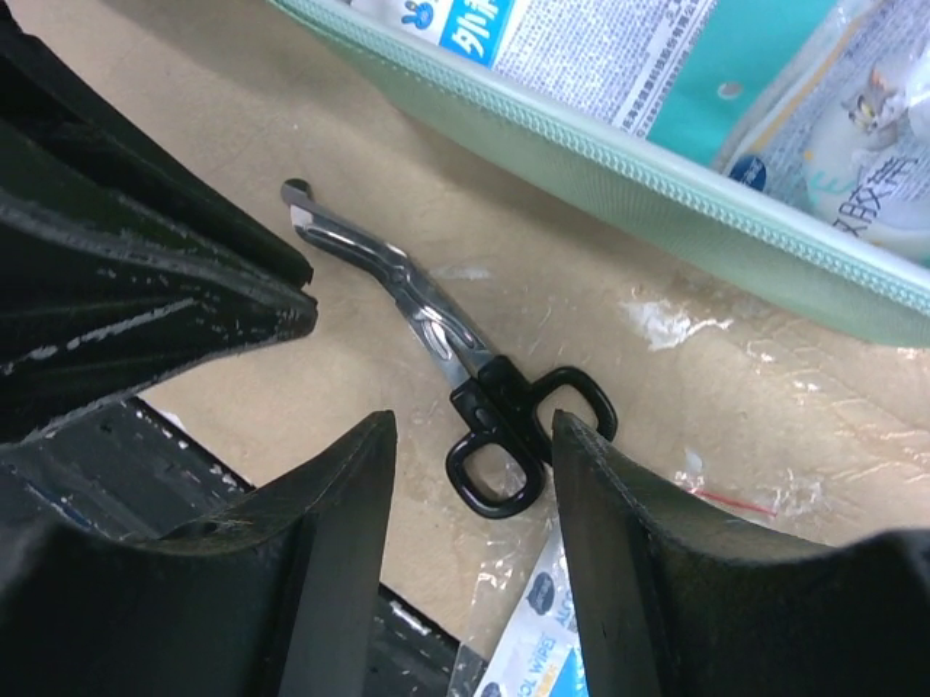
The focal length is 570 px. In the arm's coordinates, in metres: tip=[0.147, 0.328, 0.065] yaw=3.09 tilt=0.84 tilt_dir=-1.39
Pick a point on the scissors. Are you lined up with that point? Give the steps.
Scissors: at (496, 400)
Where the gripper would land if it went straight down: (509, 401)
Gap right in the picture ≈ -0.004 m
Gap up in the picture ≈ 0.000 m
Picture right, in the arm's axes = (cos(yaw), sin(yaw)) = (cos(3.09), sin(3.09)) = (-0.999, 0.052)
Picture up, in the arm's axes = (-sin(yaw), cos(yaw)) = (-0.052, -0.999)
Move = gap right × picture right + gap up × picture up = -0.004 × (-0.999, 0.052) + 0.000 × (-0.052, -0.999) = (0.004, 0.000) m
Goal = tip + move = (0.147, 0.328) + (0.004, 0.000) = (0.151, 0.328) m
Distance to move = √(0.004² + 0.000²) = 0.004 m
Lined up (within 0.02 m)? 0.004 < 0.02, so yes
